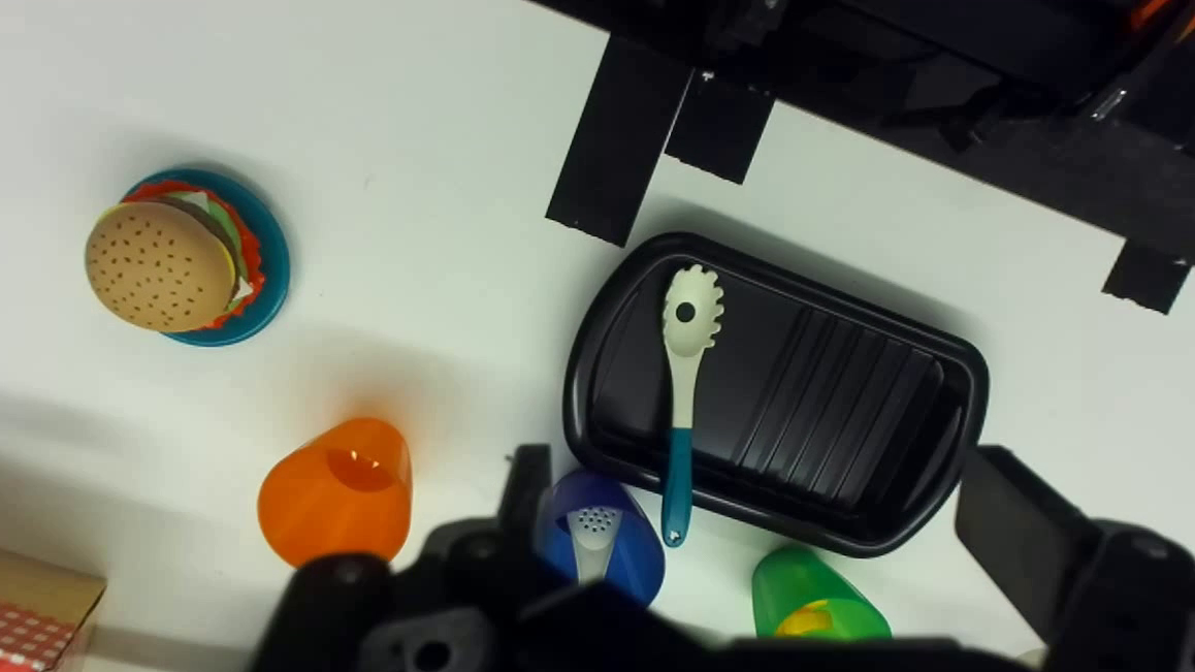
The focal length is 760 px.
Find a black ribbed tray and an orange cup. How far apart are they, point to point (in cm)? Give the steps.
Black ribbed tray: at (820, 404), depth ≈ 48.2 cm
Orange cup: at (324, 505), depth ≈ 45.1 cm
Difference across the image ≈ 31.0 cm
Depth difference = 48.2 - 45.1 = 3.1 cm
Total distance = √(difference across the image² + depth difference²) = √(31.0² + 3.1²) = 31.2 cm
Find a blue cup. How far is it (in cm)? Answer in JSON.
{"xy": [635, 553], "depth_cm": 42.9}
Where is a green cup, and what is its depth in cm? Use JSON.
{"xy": [799, 583], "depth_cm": 45.7}
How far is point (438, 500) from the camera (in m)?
0.49
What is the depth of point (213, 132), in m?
0.42
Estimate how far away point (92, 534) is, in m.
0.48
